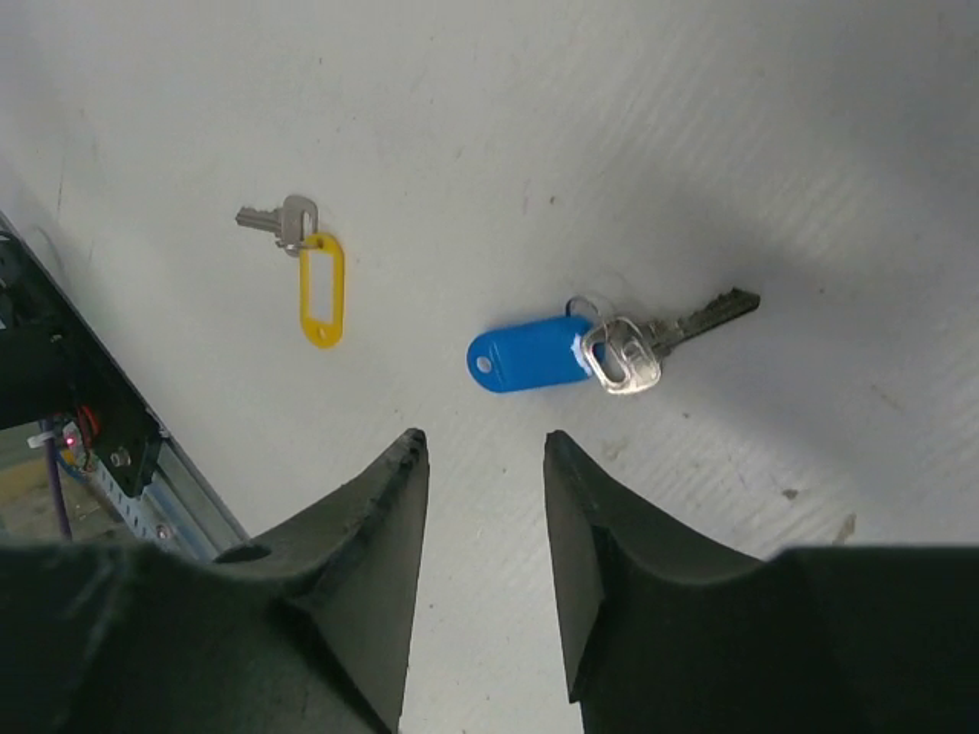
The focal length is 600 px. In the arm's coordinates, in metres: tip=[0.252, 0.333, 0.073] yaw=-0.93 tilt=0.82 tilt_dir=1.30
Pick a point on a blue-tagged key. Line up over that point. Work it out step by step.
Blue-tagged key: at (531, 355)
Where the gripper would land: (582, 388)
Gap right in the picture ≈ -0.016 m
Gap up in the picture ≈ 0.009 m
Picture right, in the arm's axes = (cos(yaw), sin(yaw)) = (cos(-0.93), sin(-0.93)) = (0.598, -0.802)
Picture up, in the arm's axes = (-sin(yaw), cos(yaw)) = (0.802, 0.598)
Move = gap right · picture right + gap up · picture up = -0.016 · (0.598, -0.802) + 0.009 · (0.802, 0.598) = (-0.002, 0.018) m
New position = tip + move = (0.252, 0.333) + (-0.002, 0.018) = (0.250, 0.351) m
Distance to move = √((-0.002)² + 0.018²) = 0.018 m
Lined up before the move (within 0.02 m)? 0.018 < 0.02, so yes
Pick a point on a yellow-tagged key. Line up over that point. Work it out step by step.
Yellow-tagged key: at (321, 259)
Where the gripper would land: (582, 388)
Gap right in the picture ≈ -0.117 m
Gap up in the picture ≈ 0.036 m
Picture right, in the arm's axes = (cos(yaw), sin(yaw)) = (cos(-0.93), sin(-0.93)) = (0.598, -0.802)
Picture up, in the arm's axes = (-sin(yaw), cos(yaw)) = (0.802, 0.598)
Move = gap right · picture right + gap up · picture up = -0.117 · (0.598, -0.802) + 0.036 · (0.802, 0.598) = (-0.041, 0.115) m
New position = tip + move = (0.252, 0.333) + (-0.041, 0.115) = (0.211, 0.448) m
Distance to move = √((-0.041)² + 0.115²) = 0.122 m
Lined up before the move (within 0.02 m)? 0.122 ≥ 0.02, so no
